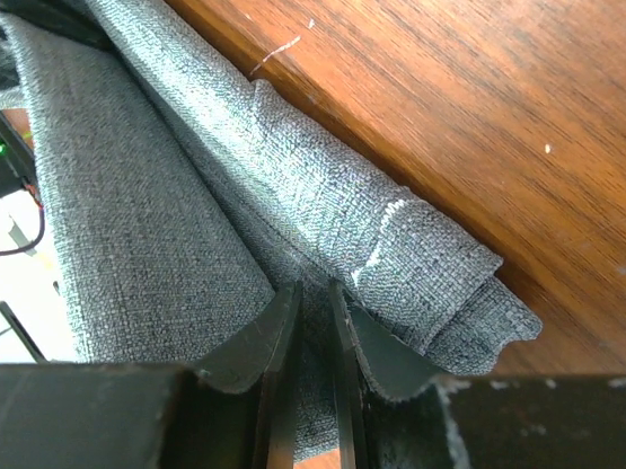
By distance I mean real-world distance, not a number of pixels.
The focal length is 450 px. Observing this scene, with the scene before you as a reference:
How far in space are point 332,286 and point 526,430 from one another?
0.097m

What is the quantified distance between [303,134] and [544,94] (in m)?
0.058

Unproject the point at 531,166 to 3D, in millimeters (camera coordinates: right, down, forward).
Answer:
(43, -14, 87)

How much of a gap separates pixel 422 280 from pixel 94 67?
0.437 ft

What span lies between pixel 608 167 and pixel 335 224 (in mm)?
61

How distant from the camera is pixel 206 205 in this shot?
0.493 ft

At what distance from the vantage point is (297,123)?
11.8cm

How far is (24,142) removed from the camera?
476 mm

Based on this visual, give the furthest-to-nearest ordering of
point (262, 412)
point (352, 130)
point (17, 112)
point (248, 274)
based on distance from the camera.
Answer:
point (17, 112), point (248, 274), point (352, 130), point (262, 412)

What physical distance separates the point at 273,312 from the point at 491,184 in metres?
0.060

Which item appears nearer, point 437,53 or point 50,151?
point 437,53

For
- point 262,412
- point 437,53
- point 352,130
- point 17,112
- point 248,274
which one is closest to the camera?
point 262,412

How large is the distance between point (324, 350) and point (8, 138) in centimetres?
50.0

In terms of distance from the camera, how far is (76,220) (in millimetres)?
120

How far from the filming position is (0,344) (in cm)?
221.4

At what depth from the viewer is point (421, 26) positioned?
0.089 meters

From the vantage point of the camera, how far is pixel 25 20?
5.87 inches

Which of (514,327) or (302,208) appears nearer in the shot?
(514,327)

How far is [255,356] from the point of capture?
0.278ft

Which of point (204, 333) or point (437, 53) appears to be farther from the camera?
point (204, 333)

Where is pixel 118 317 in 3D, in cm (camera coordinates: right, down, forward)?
(-5.0, 2.1, 11.4)

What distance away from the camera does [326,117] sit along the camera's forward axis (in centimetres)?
12.1

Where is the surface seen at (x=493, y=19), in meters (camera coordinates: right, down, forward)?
(0.032, -0.038, 0.078)
